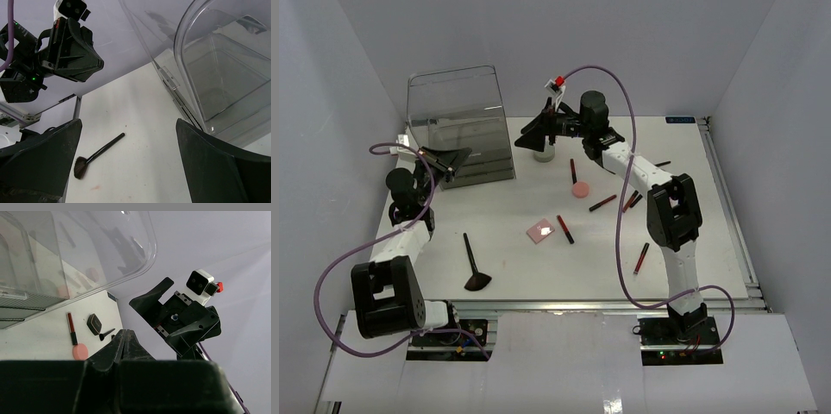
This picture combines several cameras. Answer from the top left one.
The segment joining point column 124, row 149 and the black-handled brush at column 96, row 153 has a length of 91 mm.
The photo places point column 124, row 149 at a depth of 468 mm.
Seen from the camera, the black-handled brush at column 96, row 153 lies at a depth of 494 mm.
Relative to the camera, point column 14, row 22 sits at a depth of 288 mm.
Of the two, point column 114, row 157 and point column 123, row 81, the one nearest the camera is point column 114, row 157.
Of point column 192, row 167 and point column 46, row 122, the more remote from the camera is point column 46, row 122.
The real-world distance between point column 14, row 22 and point column 123, row 81 is approximately 411 mm.
